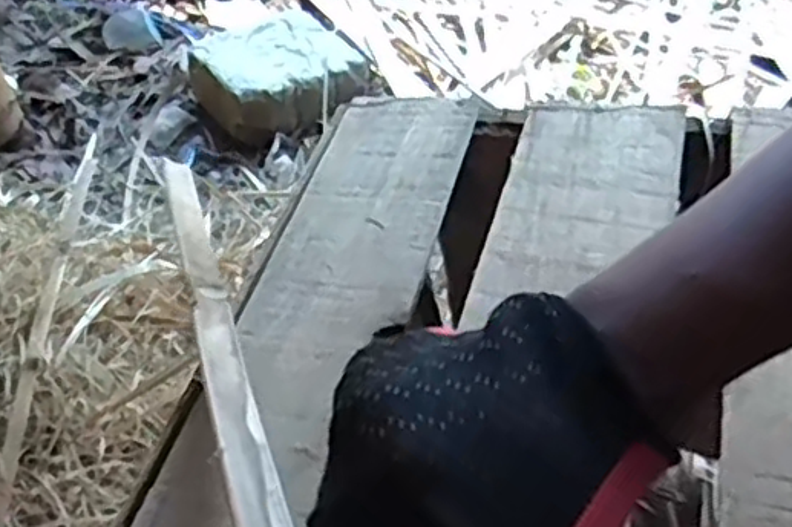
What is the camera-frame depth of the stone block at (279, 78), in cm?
123.8
